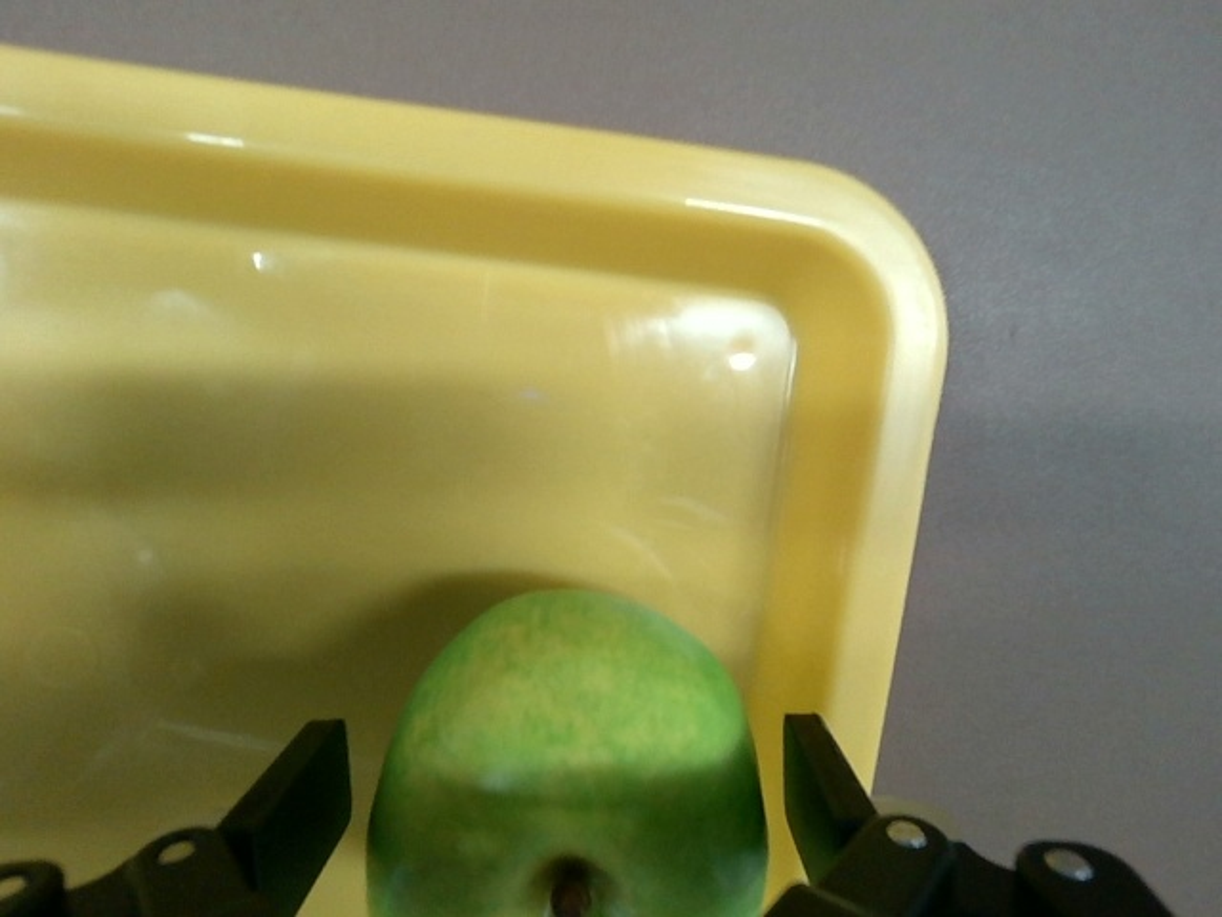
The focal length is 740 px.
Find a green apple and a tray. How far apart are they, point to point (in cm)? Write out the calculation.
Green apple: at (568, 709), depth ≈ 12.8 cm
Tray: at (382, 383), depth ≈ 17.4 cm
Offset across the image ≈ 7.7 cm
Depth offset = 17.4 − 12.8 = 4.6 cm
Distance = √(offset across the image² + depth offset²) = √(7.7² + 4.6²) = 9.0 cm
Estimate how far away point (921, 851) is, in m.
0.10
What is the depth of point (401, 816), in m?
0.13
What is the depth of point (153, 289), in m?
0.17
